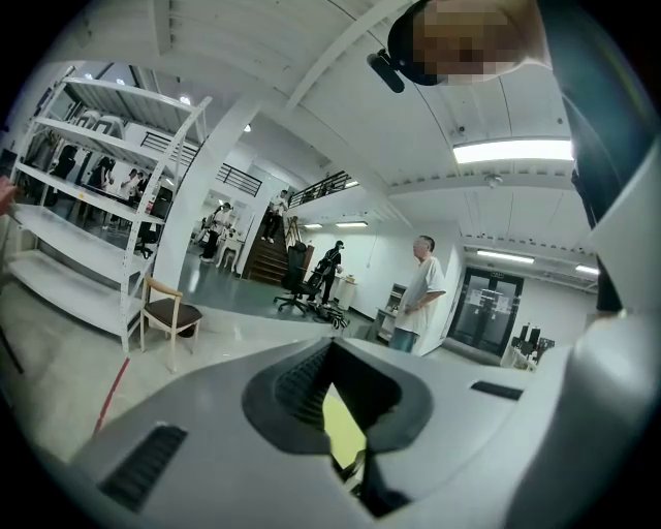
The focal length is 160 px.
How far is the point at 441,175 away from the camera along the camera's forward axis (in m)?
1.66

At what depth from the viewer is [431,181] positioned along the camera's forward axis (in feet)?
5.98

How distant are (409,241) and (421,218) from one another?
1.809 ft

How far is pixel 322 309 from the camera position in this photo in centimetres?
247.8

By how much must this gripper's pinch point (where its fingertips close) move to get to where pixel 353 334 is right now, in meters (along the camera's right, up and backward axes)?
(0.399, -1.198, -2.471)

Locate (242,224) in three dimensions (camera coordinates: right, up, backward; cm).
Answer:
(-287.3, 125.7, -459.2)

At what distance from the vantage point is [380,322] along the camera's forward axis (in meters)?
2.87

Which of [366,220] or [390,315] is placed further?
[366,220]

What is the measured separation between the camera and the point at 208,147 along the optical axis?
39.51 inches

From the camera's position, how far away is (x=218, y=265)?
3021 millimetres

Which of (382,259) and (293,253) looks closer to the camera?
(293,253)

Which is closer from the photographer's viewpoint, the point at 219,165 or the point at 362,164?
the point at 219,165

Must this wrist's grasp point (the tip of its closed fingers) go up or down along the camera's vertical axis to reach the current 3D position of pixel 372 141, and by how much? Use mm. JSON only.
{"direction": "up", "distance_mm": 1586}

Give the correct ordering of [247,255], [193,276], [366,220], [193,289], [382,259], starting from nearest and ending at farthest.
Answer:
[193,289]
[193,276]
[247,255]
[382,259]
[366,220]

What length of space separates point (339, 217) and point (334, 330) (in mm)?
3234

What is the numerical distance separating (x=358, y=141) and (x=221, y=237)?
340.2 cm

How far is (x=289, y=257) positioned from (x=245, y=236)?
2027 mm

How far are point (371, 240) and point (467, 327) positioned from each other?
385.4cm

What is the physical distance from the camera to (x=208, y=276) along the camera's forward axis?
2214 millimetres

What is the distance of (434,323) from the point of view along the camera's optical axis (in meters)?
2.49

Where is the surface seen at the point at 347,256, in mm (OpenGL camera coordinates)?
(475, 183, -4326)

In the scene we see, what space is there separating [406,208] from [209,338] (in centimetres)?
363.3

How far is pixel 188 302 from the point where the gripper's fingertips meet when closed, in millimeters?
1858

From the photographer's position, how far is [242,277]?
117.58 inches

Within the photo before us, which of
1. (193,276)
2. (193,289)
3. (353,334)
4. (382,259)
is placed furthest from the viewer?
(382,259)

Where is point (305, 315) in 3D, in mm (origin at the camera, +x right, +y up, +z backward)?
(-386, -798, -2281)

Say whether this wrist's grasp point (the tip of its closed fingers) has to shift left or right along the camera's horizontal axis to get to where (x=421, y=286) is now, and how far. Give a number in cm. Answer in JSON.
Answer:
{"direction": "right", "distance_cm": 82.3}
